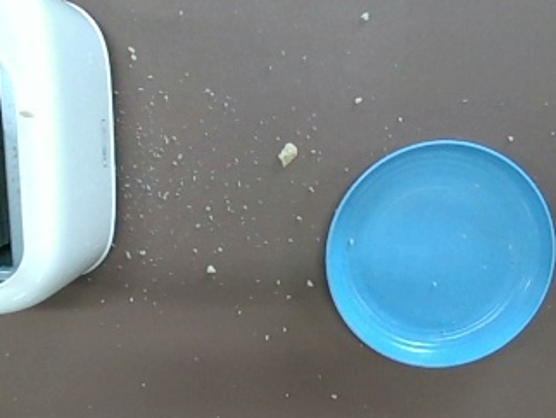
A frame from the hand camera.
- camera-to-point column 429, row 90 distance (cm): 57.8
- point column 505, row 26 camera distance (cm): 57.3
- viewer distance to point column 187, row 170 (cm): 58.5
